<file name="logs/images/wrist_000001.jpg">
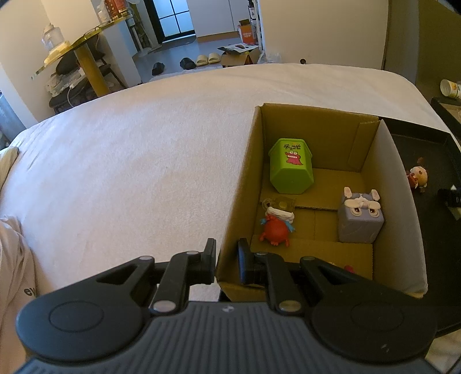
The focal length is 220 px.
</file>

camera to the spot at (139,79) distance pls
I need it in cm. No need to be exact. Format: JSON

{"result_cm": 159}

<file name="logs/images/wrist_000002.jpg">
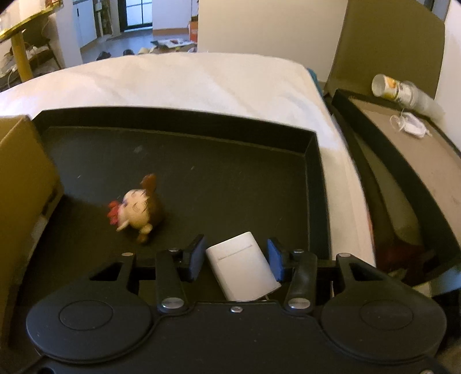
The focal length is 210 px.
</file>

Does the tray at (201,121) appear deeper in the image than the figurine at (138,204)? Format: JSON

{"result": true}

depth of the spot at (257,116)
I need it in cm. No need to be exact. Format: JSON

{"result_cm": 26}

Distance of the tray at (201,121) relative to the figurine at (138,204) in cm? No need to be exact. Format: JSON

{"result_cm": 12}

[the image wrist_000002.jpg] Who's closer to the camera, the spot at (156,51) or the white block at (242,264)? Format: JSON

{"result": "white block at (242,264)"}

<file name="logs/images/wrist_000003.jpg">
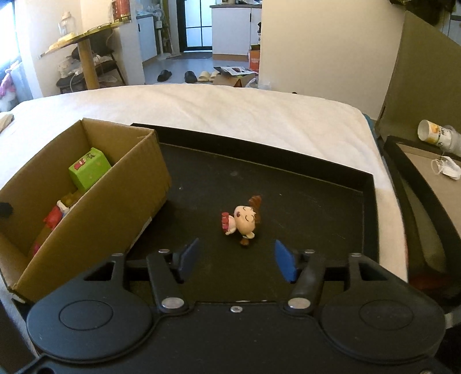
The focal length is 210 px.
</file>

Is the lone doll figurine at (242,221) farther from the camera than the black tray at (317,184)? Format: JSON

{"result": false}

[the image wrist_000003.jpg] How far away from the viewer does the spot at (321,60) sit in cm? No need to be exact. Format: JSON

{"result_cm": 111}

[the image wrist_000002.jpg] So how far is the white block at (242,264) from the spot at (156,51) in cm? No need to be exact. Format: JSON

{"result_cm": 147}

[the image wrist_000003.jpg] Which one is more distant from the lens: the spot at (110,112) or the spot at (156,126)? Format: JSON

{"result": "spot at (110,112)"}

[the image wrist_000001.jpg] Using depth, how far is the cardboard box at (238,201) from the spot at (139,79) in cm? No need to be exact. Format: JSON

{"result_cm": 192}

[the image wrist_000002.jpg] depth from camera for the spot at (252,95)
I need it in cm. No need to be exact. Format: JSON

{"result_cm": 29}

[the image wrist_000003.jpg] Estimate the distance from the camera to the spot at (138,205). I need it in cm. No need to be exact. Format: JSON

{"result_cm": 19}

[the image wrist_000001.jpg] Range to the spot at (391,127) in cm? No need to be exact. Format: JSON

{"result_cm": 29}

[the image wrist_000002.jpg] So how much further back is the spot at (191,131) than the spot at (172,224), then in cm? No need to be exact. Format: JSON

{"result_cm": 6}

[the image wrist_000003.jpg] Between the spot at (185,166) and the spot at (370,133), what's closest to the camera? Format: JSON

{"result": "spot at (185,166)"}

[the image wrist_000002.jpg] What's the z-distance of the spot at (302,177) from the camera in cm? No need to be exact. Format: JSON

{"result_cm": 21}

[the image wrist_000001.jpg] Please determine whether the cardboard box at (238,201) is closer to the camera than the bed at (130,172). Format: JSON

{"result": true}

